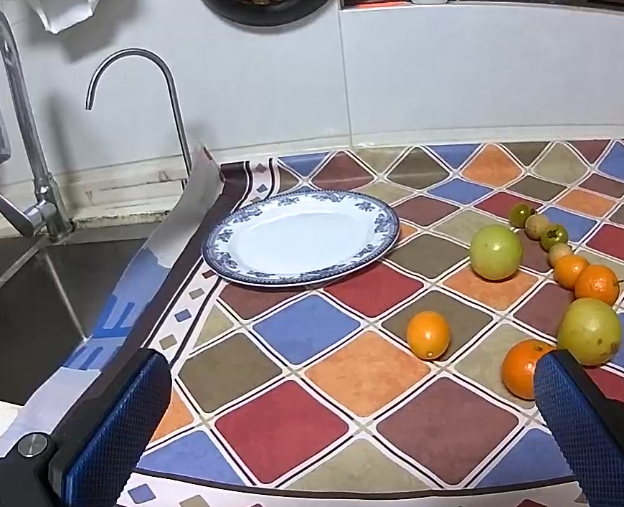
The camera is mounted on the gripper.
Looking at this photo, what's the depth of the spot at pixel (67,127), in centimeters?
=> 65.9cm
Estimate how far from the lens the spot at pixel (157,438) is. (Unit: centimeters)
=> 27.4cm
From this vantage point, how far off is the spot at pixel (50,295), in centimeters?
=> 50.7cm
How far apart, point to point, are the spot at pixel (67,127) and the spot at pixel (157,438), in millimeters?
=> 605mm
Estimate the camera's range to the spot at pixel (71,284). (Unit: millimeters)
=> 525mm
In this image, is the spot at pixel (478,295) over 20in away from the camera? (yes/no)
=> No
